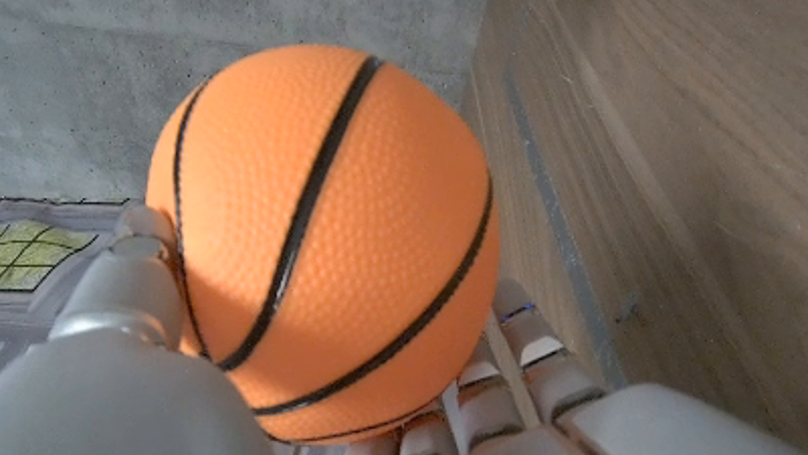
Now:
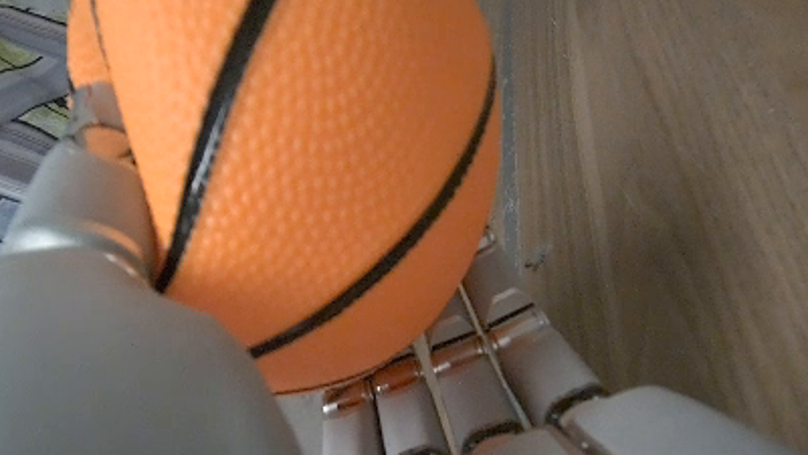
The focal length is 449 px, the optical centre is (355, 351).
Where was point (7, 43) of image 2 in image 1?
[68, 232]
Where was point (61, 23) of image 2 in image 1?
[111, 202]
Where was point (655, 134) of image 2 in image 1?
[736, 158]
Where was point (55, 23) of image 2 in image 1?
[105, 204]
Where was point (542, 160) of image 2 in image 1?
[596, 209]
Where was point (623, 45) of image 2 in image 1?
[659, 81]
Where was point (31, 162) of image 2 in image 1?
hidden
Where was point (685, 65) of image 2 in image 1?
[750, 83]
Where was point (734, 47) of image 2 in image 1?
out of view
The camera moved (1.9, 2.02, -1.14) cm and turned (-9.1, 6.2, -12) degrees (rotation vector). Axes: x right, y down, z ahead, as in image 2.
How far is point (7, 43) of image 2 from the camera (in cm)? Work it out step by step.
Same point in image 1: (68, 232)
Lens distortion: small, but non-square pixels can throw off triangulation
Depth by eye ≈ 65.3 cm
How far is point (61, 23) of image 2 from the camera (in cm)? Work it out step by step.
Same point in image 1: (111, 202)
Lens distortion: small, but non-square pixels can throw off triangulation
Depth by eye ≈ 73.3 cm
